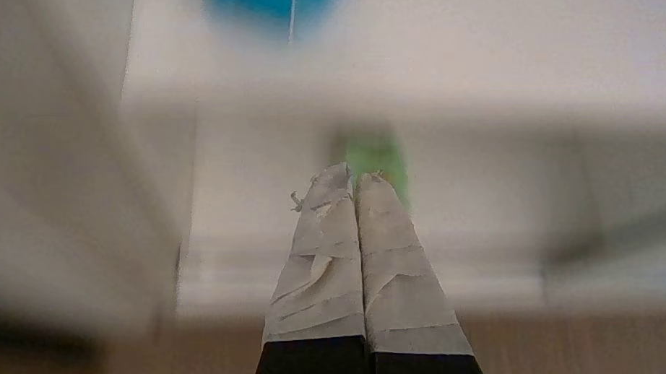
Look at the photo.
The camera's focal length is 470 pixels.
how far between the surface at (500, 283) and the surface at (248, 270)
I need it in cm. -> Approximately 43.9 cm.
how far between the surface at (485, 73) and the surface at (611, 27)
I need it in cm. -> Approximately 17.0 cm.
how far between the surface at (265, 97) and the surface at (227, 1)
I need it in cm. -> Approximately 10.4 cm.
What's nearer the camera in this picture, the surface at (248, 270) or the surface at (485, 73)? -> The surface at (485, 73).
